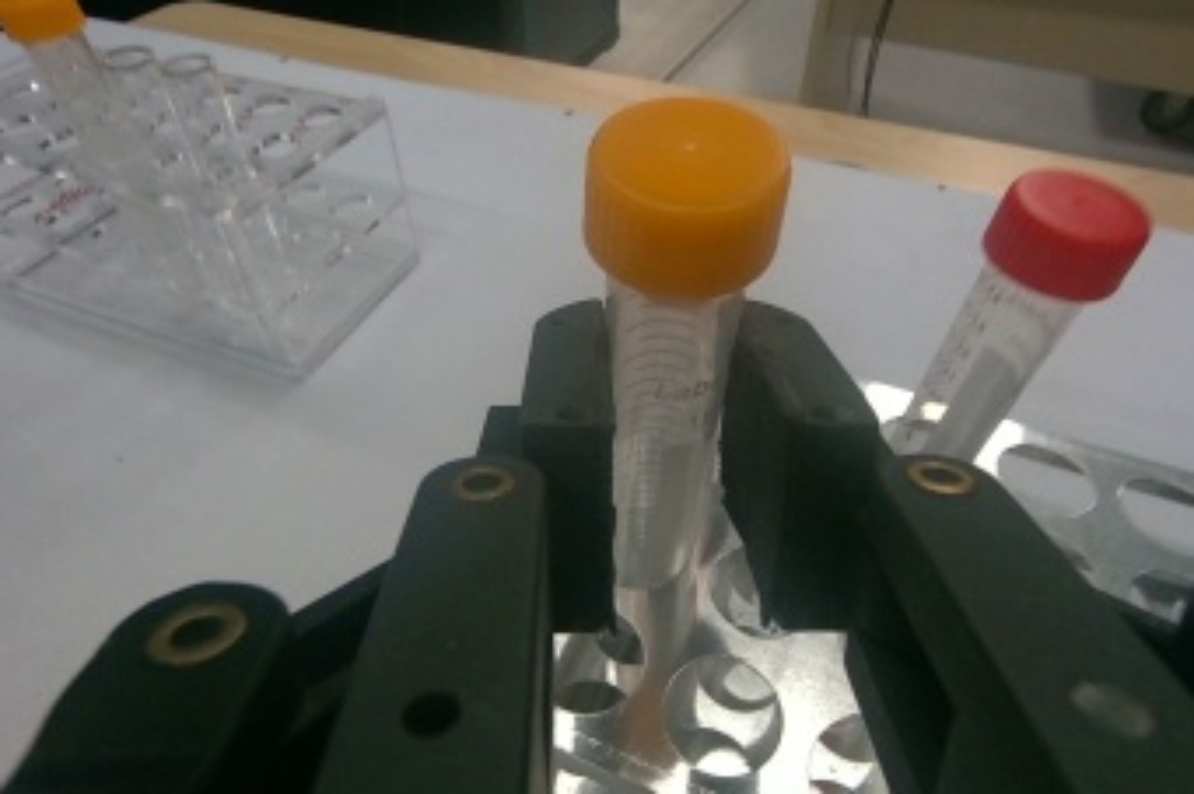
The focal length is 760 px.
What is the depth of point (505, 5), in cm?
148.3
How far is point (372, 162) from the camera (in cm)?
37.9
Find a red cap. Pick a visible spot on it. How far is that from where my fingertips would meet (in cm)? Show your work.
Where the fingertips would meet: pixel (672, 418), depth ≈ 11.2 cm
Red cap: pixel (1069, 225), depth ≈ 11.1 cm
Forward = object depth − fingertip depth = 11.1 − 11.2 = -0.1 cm
Right of the fingertips ≈ 5.8 cm
Down from the fingertips ≈ -2.8 cm
Straight-line distance = √(forward² + right² + down²) = √((-0.1)² + 5.8² + (-2.8)²) = 6.4 cm
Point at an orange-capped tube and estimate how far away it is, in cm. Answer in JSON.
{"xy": [688, 155], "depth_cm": 7.0}
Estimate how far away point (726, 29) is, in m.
2.37
